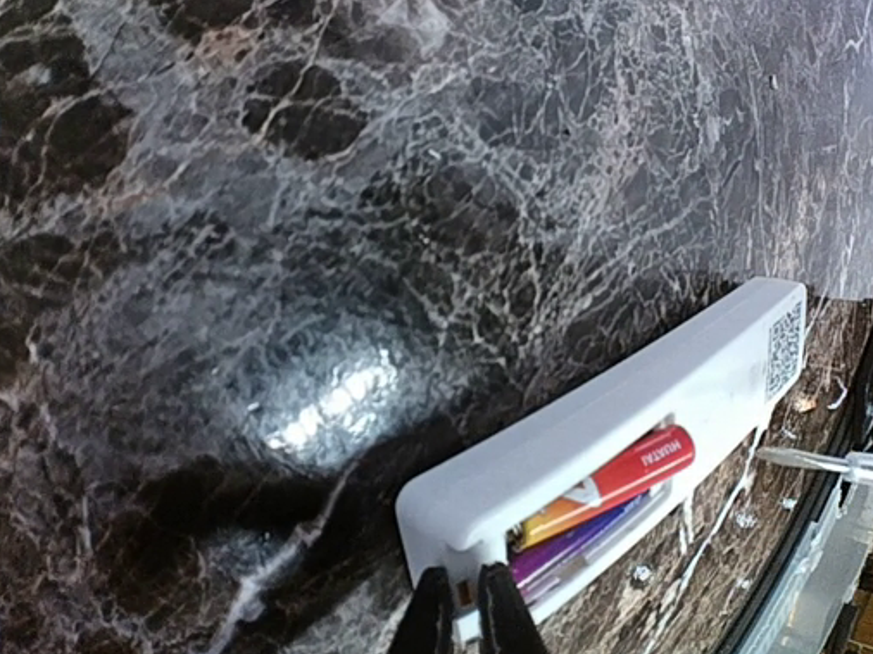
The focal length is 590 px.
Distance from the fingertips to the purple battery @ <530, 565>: 1.4 centimetres.
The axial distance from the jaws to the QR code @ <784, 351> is 7.6 centimetres.
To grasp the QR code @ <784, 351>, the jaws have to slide right.
